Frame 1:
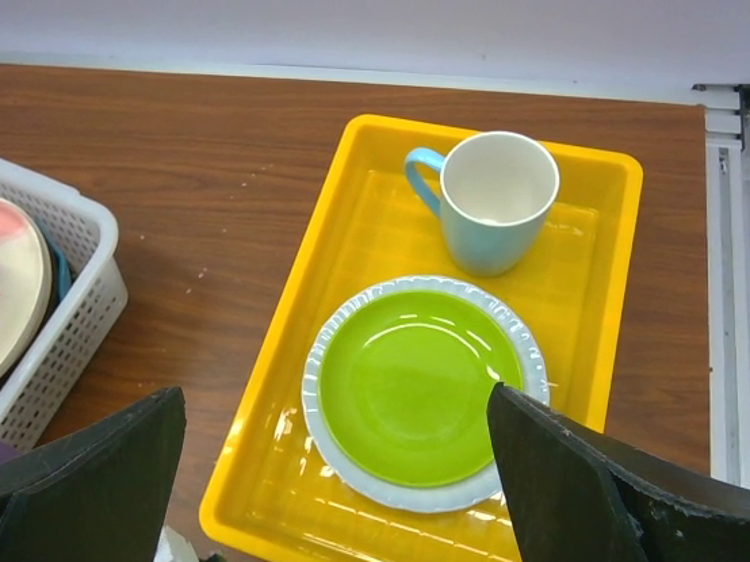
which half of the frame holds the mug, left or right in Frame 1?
right
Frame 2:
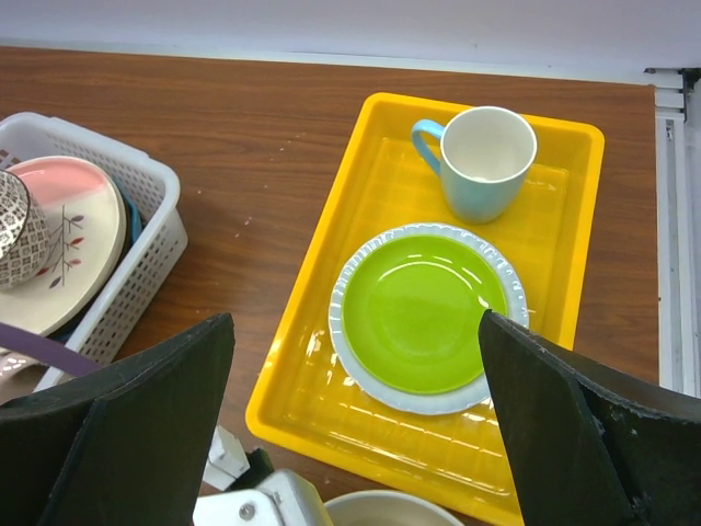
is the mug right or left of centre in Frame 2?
right
